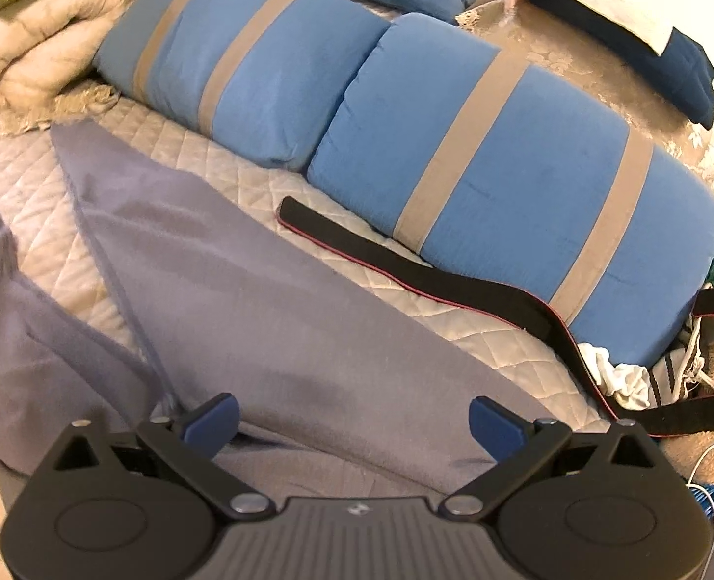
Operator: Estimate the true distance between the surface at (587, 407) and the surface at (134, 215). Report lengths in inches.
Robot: about 21.1 in
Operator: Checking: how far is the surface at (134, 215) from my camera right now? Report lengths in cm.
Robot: about 31.1 cm
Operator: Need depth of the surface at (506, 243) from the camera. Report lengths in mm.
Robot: about 417 mm
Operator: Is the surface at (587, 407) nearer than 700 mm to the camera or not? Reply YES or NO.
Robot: YES
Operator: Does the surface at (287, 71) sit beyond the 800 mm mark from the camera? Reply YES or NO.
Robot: NO
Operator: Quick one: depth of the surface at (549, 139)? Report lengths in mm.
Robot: about 379 mm
